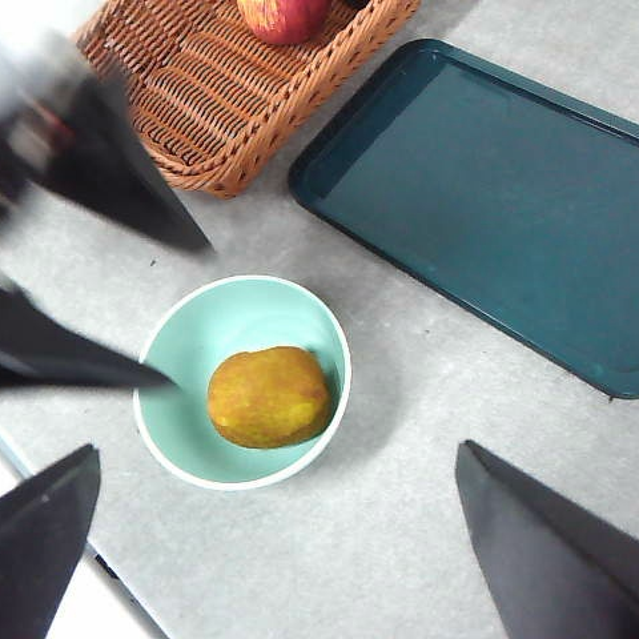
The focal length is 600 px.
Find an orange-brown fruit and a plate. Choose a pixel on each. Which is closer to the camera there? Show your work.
Orange-brown fruit: at (268, 394), depth ≈ 32.0 cm
Plate: at (507, 200), depth ≈ 38.4 cm
Comparison: 32.0 < 38.4
Closer to the camera: orange-brown fruit
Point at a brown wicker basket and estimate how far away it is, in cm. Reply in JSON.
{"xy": [203, 93], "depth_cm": 47.4}
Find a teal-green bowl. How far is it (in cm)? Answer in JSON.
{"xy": [191, 334], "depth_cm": 36.1}
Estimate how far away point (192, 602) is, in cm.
33.0
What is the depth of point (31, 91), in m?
0.185
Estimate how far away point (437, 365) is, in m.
0.355
